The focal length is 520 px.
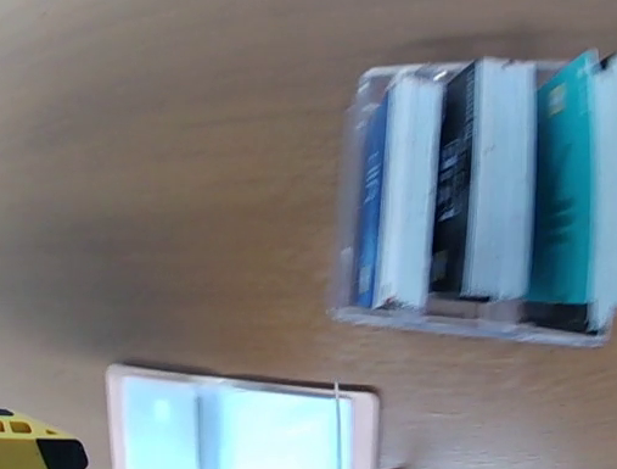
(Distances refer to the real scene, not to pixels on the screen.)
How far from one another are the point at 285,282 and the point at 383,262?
83 mm

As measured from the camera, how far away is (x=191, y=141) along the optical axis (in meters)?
0.291

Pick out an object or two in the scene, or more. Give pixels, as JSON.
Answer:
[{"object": "clear plastic card rack", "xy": [469, 322]}]

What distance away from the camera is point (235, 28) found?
293mm

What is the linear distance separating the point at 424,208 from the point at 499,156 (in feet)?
0.114

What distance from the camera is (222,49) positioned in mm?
293

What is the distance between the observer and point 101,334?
0.975 ft

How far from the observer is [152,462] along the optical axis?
274 mm

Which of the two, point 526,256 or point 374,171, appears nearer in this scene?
point 526,256

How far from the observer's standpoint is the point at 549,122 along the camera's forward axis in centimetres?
17.6

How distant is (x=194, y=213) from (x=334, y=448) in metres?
0.146

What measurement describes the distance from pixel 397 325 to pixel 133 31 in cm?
26.2

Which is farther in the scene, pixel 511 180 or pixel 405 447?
pixel 405 447

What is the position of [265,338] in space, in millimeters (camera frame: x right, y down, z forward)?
(-22, 53, 261)

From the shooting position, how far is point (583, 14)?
226 mm

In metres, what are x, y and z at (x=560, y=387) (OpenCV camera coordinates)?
(0.116, 0.072, 0.210)

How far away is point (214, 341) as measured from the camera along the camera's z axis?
10.64 inches
